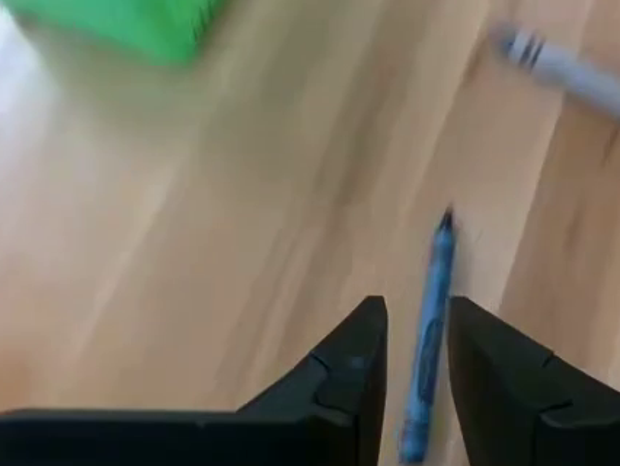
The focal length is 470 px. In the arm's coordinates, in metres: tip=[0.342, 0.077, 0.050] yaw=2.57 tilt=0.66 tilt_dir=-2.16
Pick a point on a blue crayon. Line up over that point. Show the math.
Blue crayon: pixel (415, 431)
Spot straight below the gripper: (405, 345)
Gap right in the image ≈ 0.003 m
Gap up in the image ≈ -0.029 m
Image right, in the arm's axes = (cos(yaw), sin(yaw)) = (cos(2.57), sin(2.57)) = (-0.841, 0.541)
Image up, in the arm's axes = (-sin(yaw), cos(yaw)) = (-0.541, -0.841)
Move = gap right · image right + gap up · image up = 0.003 · (-0.841, 0.541) + (-0.029) · (-0.541, -0.841) = (0.013, 0.026) m
Target = tip + move = (0.342, 0.077) + (0.013, 0.026) = (0.355, 0.103) m
Length of the move = √(0.013² + 0.026²) = 0.029 m
Lined up already (within 0.02 m)? 0.029 ≥ 0.02, so no
